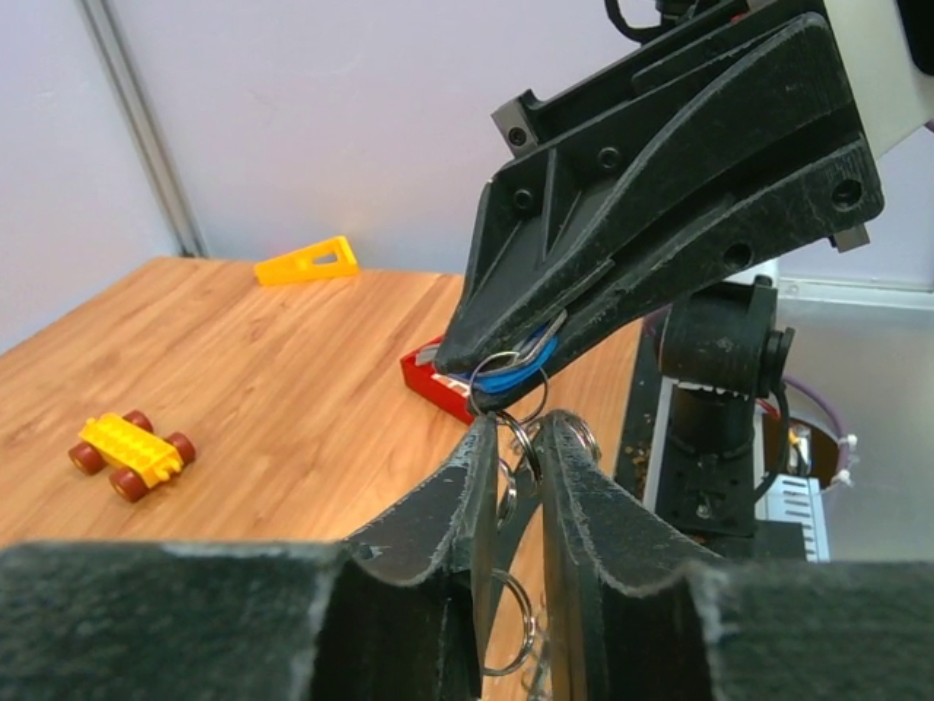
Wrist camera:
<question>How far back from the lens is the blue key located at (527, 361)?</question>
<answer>About 14.5 cm</answer>
